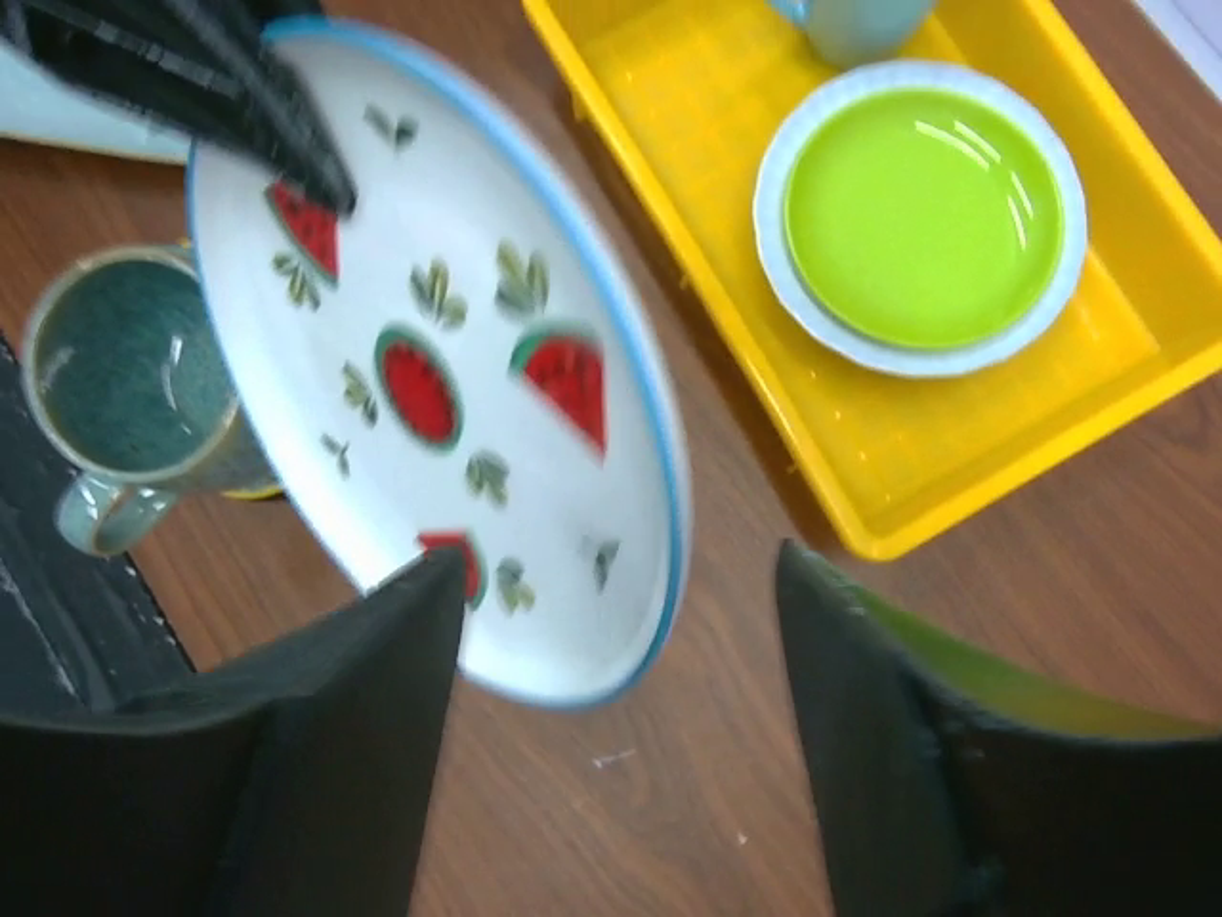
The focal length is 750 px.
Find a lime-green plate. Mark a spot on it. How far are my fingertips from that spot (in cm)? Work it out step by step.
Where the fingertips would meet: at (619, 560), depth ≈ 14.9 cm
Lime-green plate: at (923, 201), depth ≈ 41.8 cm
Forward = object depth − fingertip depth = 41.8 − 14.9 = 26.9 cm
Right of the fingertips ≈ 16.8 cm
Down from the fingertips ≈ -16.8 cm
Distance = √(forward² + right² + down²) = √(26.9² + 16.8² + (-16.8)²) = 35.9 cm
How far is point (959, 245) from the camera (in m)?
0.413
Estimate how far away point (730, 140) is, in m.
0.457
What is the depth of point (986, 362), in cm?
39.8
